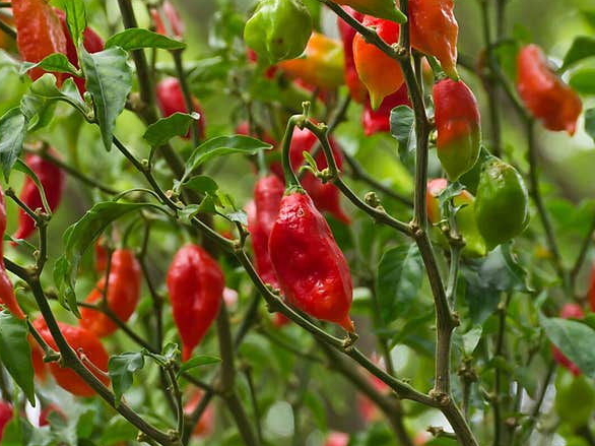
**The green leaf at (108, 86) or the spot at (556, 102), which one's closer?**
The green leaf at (108, 86).

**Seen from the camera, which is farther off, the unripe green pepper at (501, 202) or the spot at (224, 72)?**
The spot at (224, 72).

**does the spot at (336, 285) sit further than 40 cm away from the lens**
Yes.

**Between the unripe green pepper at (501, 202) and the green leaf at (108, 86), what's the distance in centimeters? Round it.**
About 17 cm.

